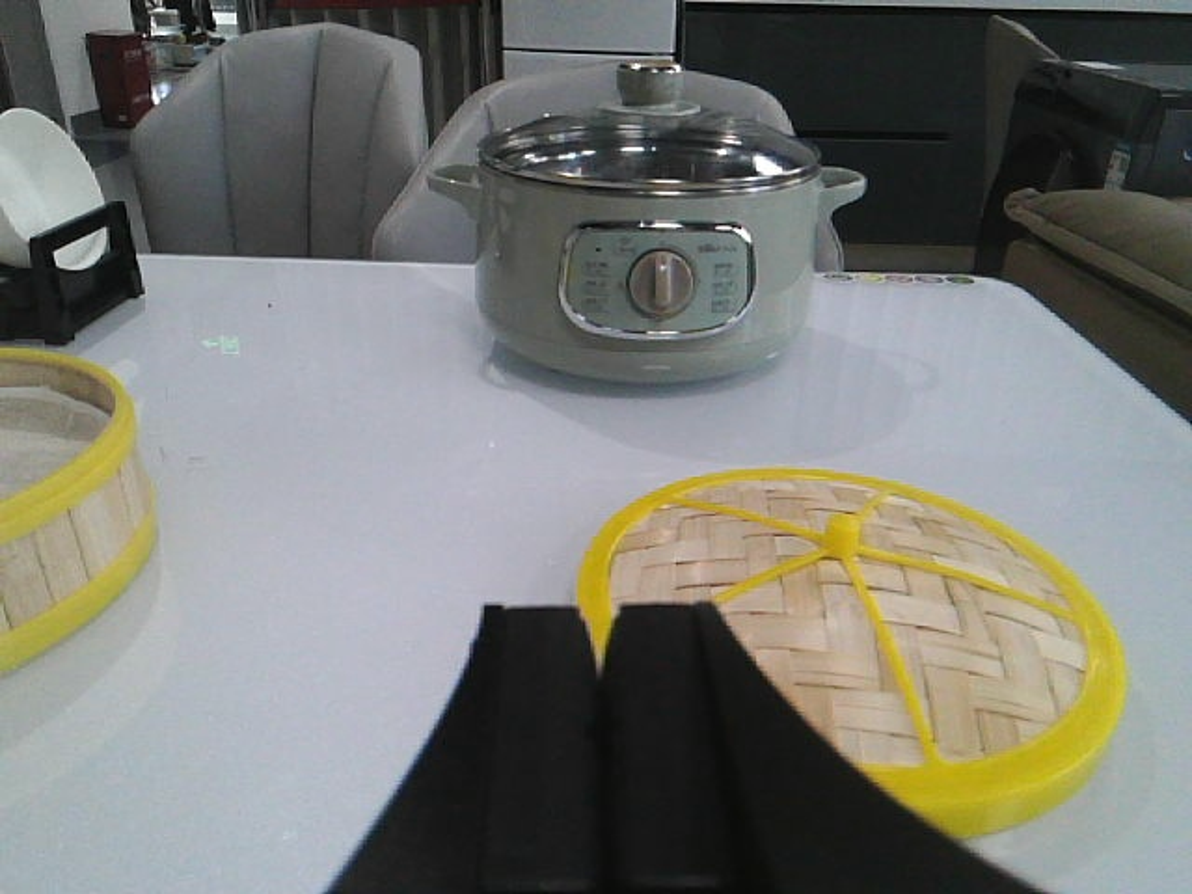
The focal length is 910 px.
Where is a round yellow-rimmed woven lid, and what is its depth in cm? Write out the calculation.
Location: (934, 641)
Edge pixels: (636, 502), (1106, 745)
Apparent size = √((1106 − 636)² + (745 − 502)²) = 529 px
Actual size ≈ 21.8 cm
Depth = focal length × actual size ÷ apparent size = 910 × 21.8 ÷ 529 = 37.5 cm
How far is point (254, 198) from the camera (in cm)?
151.8
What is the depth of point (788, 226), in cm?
58.9
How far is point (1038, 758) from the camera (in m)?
0.313
